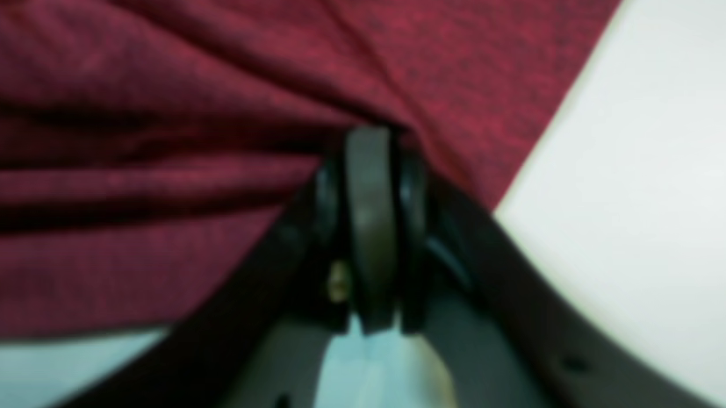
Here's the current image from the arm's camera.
**Using depth, how far is the surface at <217, 401> from the surface at <418, 98>?
a: 145 millimetres
b: 85 millimetres**
b: 85 millimetres

**From the viewpoint of this shot, is the surface at <418, 98> under 90 millimetres away?
a: No
b: Yes**
a: No

**Is the surface at <685, 314> further away from the camera than the surface at <217, 401>?
a: Yes
b: No**
a: Yes

**How far off is the surface at <612, 224> from whoever took this picture?
a: 119 millimetres
b: 233 millimetres**
a: 119 millimetres

**distance from camera to the surface at <574, 221>?
a: 402 millimetres
b: 219 millimetres
c: 120 millimetres**
c: 120 millimetres

**Where along the depth axis is the surface at <531, 175>, counting from the camera?
a: 120 millimetres
b: 60 millimetres**
a: 120 millimetres

**The surface at <497, 25> — depth?
a: 120 millimetres
b: 32 millimetres
c: 49 millimetres
d: 77 millimetres**
a: 120 millimetres

**How far does the surface at <574, 221> sit from the surface at <685, 314>?
a: 25 millimetres
b: 37 millimetres
c: 12 millimetres
d: 17 millimetres**
b: 37 millimetres

